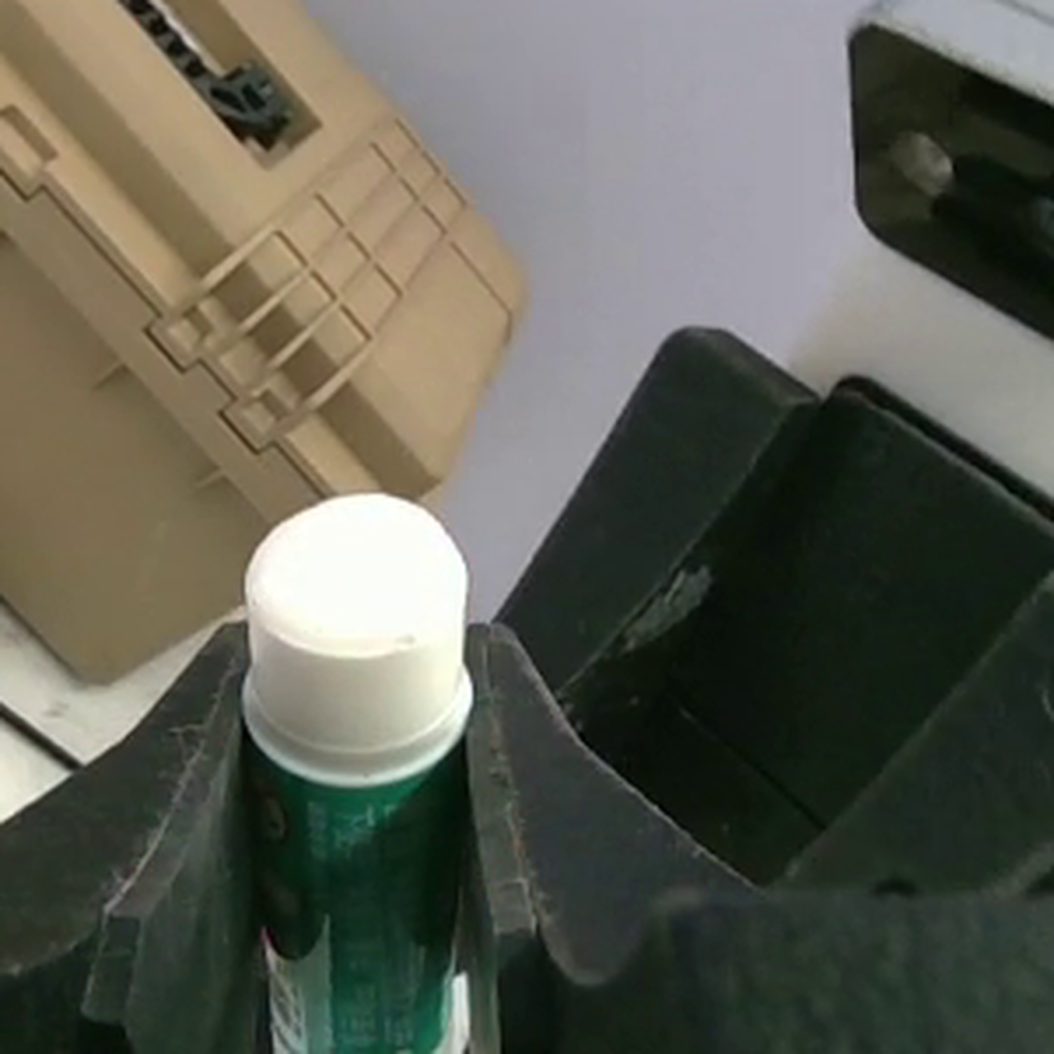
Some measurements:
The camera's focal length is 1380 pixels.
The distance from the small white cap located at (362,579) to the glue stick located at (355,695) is 1 cm.
